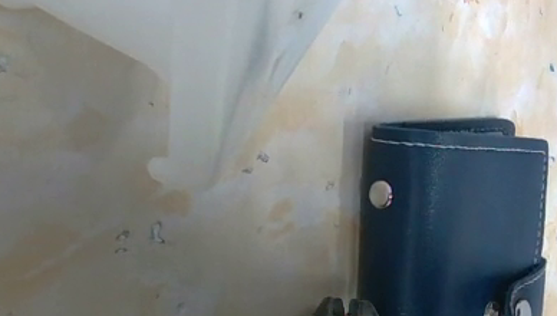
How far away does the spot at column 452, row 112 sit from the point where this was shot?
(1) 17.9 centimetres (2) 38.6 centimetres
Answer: 1
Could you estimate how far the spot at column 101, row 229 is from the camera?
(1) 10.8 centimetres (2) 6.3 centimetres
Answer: 1
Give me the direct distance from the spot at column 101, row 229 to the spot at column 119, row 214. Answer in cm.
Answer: 0.4 centimetres
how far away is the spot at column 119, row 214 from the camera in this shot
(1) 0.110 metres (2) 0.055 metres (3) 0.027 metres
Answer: 1
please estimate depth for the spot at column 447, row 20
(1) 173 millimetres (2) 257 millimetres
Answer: 1
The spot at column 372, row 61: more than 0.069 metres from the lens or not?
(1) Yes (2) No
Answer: 1
